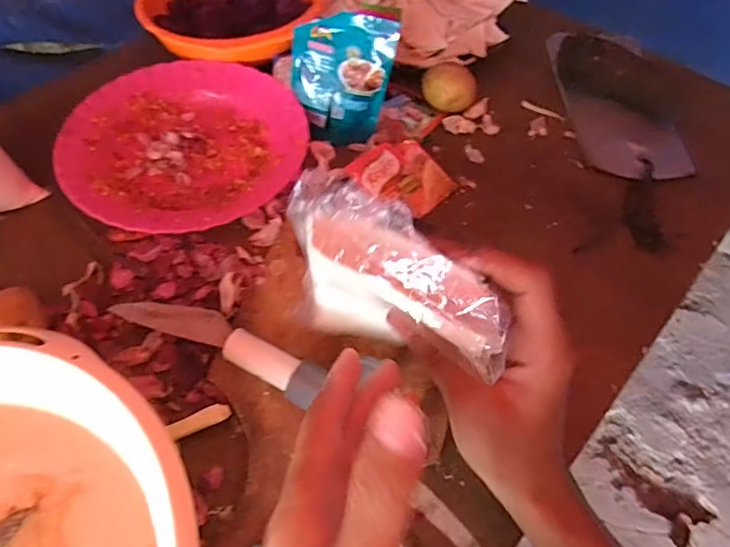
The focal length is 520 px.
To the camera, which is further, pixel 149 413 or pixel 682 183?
pixel 682 183

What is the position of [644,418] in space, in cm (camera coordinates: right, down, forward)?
(61.1, 31.9, 120.7)

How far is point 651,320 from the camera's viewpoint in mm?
427

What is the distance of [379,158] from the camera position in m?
0.471

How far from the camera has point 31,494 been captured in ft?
0.978

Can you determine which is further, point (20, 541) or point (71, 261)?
point (71, 261)

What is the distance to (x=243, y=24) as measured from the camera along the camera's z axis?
1.783 ft

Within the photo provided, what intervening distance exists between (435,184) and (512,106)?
0.155 metres

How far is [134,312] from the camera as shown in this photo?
0.356 m

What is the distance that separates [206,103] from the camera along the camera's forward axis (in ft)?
1.666

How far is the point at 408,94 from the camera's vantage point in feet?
1.858

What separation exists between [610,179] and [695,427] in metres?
0.966

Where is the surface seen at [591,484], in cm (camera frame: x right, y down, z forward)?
(45.1, 42.5, 109.4)

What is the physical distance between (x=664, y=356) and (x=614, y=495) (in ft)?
1.289

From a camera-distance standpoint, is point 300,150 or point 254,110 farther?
point 254,110

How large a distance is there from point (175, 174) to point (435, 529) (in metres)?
0.353

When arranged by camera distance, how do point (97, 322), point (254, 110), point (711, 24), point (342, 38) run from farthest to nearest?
point (711, 24), point (254, 110), point (342, 38), point (97, 322)

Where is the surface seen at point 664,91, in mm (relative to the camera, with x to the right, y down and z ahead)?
(312, -192, 573)

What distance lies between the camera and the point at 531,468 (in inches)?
10.60

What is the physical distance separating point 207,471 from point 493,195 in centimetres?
33.7

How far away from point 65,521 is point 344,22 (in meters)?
0.422

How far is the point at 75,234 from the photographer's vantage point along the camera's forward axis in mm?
413

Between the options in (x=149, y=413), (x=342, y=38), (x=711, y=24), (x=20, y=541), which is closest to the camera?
(x=149, y=413)
